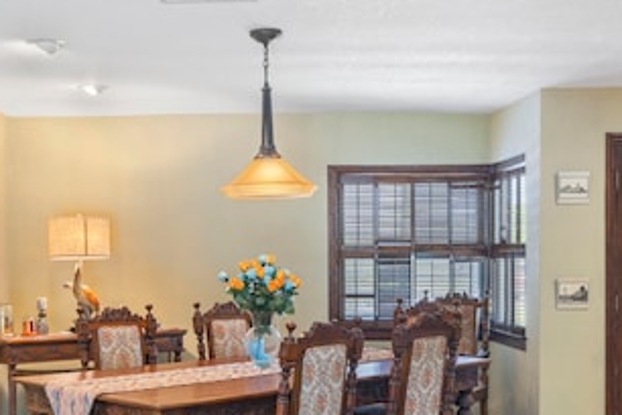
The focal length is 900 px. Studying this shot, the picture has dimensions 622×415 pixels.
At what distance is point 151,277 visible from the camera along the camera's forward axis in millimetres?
6600

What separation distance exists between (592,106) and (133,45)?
116 inches

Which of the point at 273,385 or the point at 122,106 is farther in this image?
the point at 122,106

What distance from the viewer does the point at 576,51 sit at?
486 cm

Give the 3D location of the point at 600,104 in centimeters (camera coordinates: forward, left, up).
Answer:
(585, -179, 63)

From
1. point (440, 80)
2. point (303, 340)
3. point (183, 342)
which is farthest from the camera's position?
point (183, 342)

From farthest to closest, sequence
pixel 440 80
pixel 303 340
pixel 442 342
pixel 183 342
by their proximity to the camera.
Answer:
1. pixel 183 342
2. pixel 440 80
3. pixel 442 342
4. pixel 303 340

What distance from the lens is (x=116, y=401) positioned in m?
3.39

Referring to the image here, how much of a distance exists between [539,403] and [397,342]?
7.52 ft

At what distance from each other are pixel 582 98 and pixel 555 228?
0.83m

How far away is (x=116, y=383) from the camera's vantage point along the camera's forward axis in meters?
3.75

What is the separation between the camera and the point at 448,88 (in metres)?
5.79

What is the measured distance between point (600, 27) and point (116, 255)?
12.3 feet

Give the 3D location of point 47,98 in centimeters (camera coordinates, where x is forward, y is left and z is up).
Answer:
(588, 173, 72)

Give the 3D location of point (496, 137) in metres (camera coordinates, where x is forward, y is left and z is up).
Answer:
(6.72, -1.33, 0.50)

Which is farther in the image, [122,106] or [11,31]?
[122,106]

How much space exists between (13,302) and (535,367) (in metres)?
3.73

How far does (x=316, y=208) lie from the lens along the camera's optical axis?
6742 mm

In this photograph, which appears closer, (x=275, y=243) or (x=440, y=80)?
(x=440, y=80)

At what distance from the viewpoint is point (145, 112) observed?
655cm

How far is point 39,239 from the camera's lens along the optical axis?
21.5ft

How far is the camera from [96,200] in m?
6.60

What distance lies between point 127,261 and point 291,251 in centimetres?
123
